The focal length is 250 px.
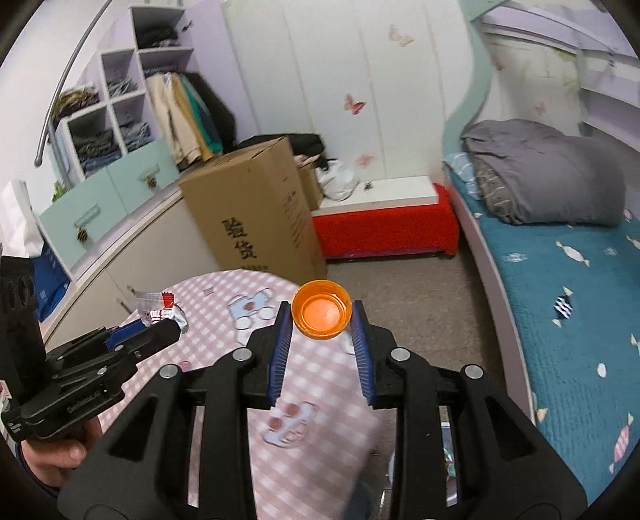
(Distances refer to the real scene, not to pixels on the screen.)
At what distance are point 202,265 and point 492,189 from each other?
52.56 inches

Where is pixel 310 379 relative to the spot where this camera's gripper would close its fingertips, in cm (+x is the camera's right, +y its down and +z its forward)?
(-1.4, 11.7, 12.6)

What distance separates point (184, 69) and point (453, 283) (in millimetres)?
2111

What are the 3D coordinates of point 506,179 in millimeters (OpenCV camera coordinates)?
(703, -257, 721)

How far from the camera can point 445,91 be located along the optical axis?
1.06 meters

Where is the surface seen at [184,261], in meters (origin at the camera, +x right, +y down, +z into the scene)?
(-0.631, 0.070, 1.009)

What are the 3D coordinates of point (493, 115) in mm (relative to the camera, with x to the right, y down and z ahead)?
(1007, -769, 1037)

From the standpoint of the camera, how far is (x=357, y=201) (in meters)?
1.32

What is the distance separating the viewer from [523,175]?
0.67 m

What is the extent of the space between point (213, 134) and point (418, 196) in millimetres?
1108

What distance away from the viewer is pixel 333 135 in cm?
138.4

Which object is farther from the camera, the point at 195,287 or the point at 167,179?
the point at 167,179

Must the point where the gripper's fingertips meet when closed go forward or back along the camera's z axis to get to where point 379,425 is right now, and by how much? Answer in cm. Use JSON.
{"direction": "forward", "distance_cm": 6.9}

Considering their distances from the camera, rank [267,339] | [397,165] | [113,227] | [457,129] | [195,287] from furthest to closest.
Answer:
[397,165]
[457,129]
[113,227]
[195,287]
[267,339]

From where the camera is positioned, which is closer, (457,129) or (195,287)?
(195,287)

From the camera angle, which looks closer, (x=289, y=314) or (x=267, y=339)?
(x=267, y=339)

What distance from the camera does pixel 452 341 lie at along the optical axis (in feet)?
2.99

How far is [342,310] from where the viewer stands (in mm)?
125

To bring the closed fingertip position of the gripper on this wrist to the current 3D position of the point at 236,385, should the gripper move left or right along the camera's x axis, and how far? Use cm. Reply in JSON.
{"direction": "left", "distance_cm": 2.6}

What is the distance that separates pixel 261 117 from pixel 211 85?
1.341ft

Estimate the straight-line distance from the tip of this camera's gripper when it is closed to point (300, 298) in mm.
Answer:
16

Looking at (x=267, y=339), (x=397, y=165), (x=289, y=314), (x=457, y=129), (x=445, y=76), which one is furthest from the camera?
(x=397, y=165)

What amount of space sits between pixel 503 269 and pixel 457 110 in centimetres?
97.9

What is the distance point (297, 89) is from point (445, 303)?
56.56 inches

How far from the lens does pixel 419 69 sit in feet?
3.36

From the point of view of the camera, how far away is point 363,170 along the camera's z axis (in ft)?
4.87

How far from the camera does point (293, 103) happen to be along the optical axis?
130.5 cm
